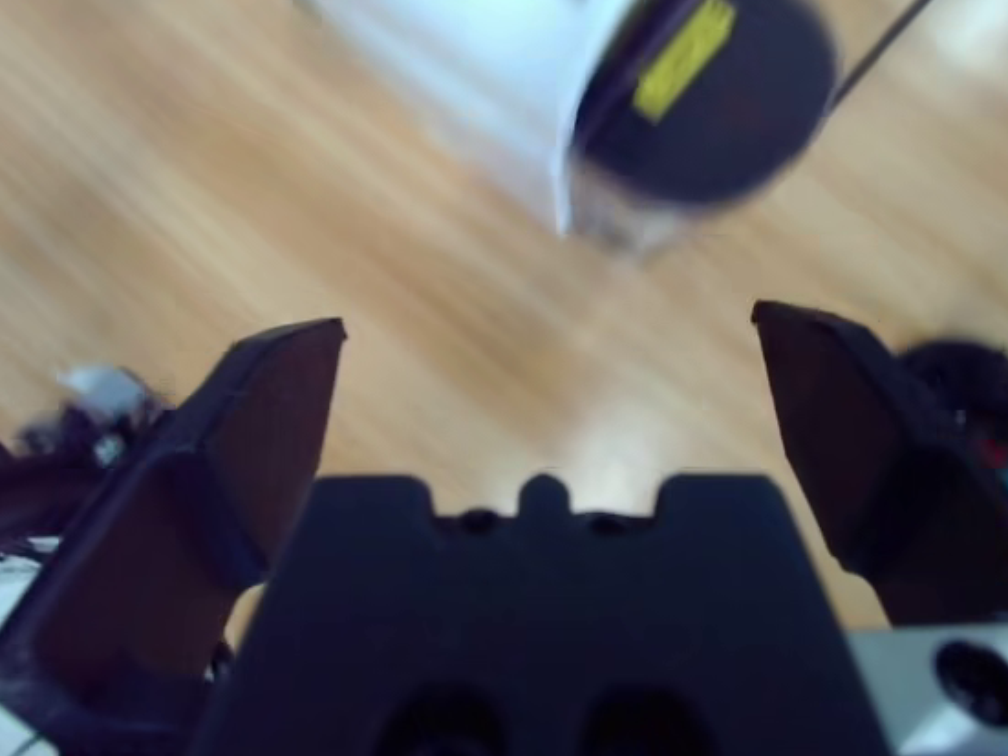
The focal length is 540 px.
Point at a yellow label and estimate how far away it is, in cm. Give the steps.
Location: (683, 55)
Edge pixels: (640, 111), (730, 2)
Size in pixels = √((730 - 640)² + (111 - 2)²) = 141 px
True size ≈ 5.3 cm
Distance = focal length · true size / size in pixels = 540 · 5.3 / 141 = 20.3 cm
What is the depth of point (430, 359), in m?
0.38
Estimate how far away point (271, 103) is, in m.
0.38
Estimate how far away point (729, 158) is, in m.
0.21
